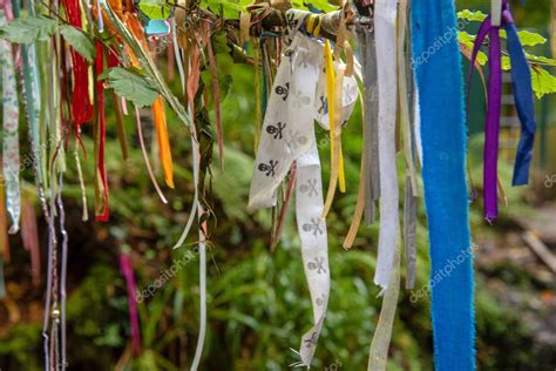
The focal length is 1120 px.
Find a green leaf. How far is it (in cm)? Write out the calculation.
Location: (133, 86)
Endpoints: (108, 72), (155, 99)
Apparent size = √((155 − 108)² + (99 − 72)²) = 54 px
Real size ≈ 5.3 cm
Distance from the camera = focal length × real size ÷ apparent size = 1120 × 5.3 ÷ 54 = 109.9 cm
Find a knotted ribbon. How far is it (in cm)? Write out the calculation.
Location: (303, 150)
Endpoints: (296, 33), (307, 364)
Apparent size = √((307 − 296)² + (364 − 33)²) = 331 px
Real size ≈ 33.3 cm
Distance from the camera = focal length × real size ÷ apparent size = 1120 × 33.3 ÷ 331 = 112.7 cm
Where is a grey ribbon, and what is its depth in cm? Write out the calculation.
Location: (370, 120)
Endpoints: (365, 26), (372, 223)
Apparent size = √((372 − 365)² + (223 − 26)²) = 197 px
Real size ≈ 18.2 cm
Distance from the camera = focal length × real size ÷ apparent size = 1120 × 18.2 ÷ 197 = 103.5 cm
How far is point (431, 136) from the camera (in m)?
0.935
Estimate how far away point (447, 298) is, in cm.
92.6
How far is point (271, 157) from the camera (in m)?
1.140
